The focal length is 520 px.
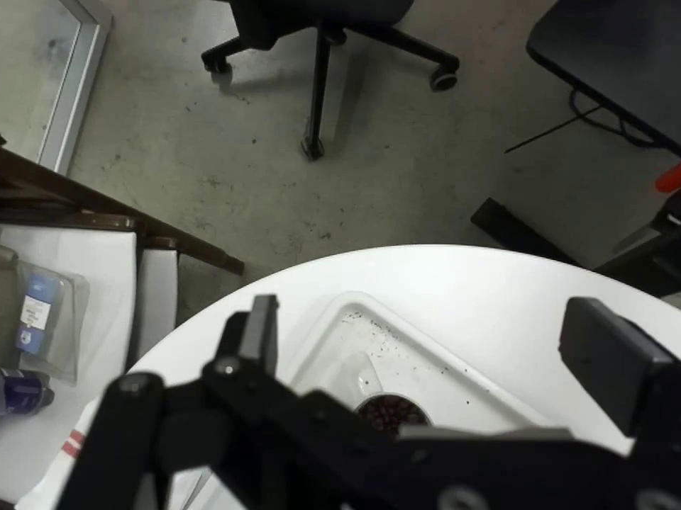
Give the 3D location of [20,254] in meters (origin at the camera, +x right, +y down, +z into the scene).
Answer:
(-0.531, -0.001, 0.842)

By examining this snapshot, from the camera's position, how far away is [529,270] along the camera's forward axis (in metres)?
0.552

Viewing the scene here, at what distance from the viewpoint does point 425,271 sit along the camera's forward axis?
0.569 metres

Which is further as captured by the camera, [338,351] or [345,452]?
[338,351]

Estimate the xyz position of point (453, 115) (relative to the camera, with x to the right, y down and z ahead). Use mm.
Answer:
(302, -374, 1409)

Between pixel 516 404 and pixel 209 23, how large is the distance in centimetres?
151.9

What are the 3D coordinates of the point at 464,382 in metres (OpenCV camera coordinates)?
(0.124, 0.127, 0.526)

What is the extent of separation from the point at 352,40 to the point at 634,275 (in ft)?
3.416

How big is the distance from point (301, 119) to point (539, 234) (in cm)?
71.2

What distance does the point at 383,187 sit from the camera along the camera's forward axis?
140.3 cm

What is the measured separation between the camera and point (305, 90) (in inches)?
59.20

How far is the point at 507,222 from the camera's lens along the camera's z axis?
1.290 m

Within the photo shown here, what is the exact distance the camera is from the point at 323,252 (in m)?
1.395

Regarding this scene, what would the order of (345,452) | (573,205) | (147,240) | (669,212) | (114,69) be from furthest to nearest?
(114,69), (573,205), (147,240), (669,212), (345,452)

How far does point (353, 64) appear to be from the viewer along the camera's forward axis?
149.3cm

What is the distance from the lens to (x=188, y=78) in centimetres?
157.8

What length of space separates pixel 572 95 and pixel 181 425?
4.852 ft

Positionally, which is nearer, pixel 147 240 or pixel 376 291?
pixel 376 291

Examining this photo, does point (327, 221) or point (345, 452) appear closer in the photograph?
point (345, 452)

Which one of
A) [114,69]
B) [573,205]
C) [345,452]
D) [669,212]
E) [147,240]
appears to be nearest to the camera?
[345,452]

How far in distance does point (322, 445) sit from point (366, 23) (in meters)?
1.025

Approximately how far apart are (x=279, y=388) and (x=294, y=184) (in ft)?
4.470

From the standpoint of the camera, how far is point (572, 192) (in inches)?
51.84
